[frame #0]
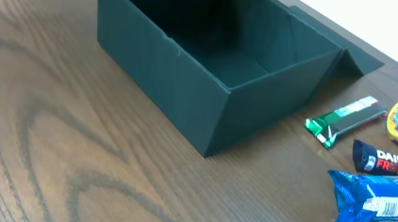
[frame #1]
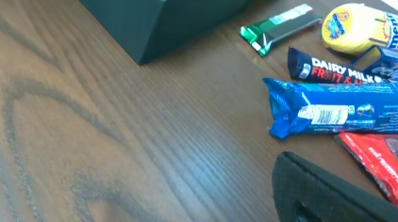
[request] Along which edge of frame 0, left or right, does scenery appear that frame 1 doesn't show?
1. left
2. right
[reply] 1. left
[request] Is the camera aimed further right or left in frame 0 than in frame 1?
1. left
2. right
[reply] 1. left
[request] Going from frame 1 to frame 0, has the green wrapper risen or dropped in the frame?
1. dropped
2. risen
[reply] 1. dropped
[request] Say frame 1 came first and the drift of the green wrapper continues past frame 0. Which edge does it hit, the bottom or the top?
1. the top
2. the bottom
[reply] 2. the bottom
